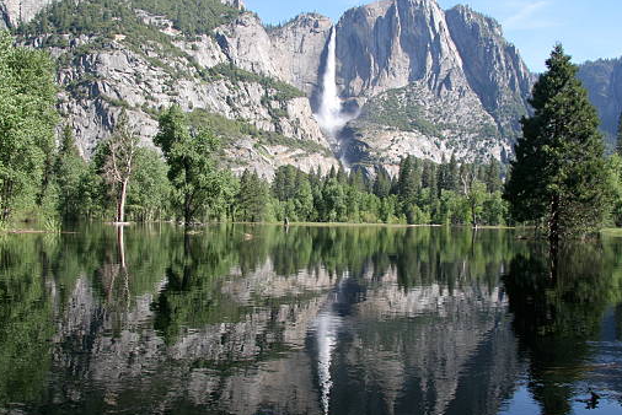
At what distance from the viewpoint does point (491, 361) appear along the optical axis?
1311cm

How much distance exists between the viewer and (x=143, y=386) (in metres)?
10.5

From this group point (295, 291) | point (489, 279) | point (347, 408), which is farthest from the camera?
point (489, 279)

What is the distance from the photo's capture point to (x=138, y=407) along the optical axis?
9433 mm

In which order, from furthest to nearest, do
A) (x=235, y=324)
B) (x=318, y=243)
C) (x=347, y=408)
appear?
(x=318, y=243) > (x=235, y=324) > (x=347, y=408)

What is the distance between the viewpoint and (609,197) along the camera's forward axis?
54.4 m

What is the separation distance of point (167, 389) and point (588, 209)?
49121mm

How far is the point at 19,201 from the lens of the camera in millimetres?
57954

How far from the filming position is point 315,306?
1993 centimetres

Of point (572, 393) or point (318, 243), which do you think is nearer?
point (572, 393)

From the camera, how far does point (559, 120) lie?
50.5 metres

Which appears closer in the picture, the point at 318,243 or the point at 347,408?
the point at 347,408

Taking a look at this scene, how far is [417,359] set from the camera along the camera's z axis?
43.3 ft

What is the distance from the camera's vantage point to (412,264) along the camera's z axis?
37108 millimetres

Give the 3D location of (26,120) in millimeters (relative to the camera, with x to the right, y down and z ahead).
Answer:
(-18944, -5766, 35475)

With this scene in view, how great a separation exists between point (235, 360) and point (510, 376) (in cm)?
616

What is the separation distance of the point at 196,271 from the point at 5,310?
12370 millimetres

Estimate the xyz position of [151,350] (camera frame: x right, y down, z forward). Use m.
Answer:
(-3.82, 3.43, 12.92)

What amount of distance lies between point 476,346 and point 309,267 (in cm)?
1986

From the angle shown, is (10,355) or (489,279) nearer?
(10,355)

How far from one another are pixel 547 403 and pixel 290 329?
25.1 ft

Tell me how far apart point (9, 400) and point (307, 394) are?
17.7ft

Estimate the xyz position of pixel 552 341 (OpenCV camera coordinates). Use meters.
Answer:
(6.55, 3.65, 14.82)
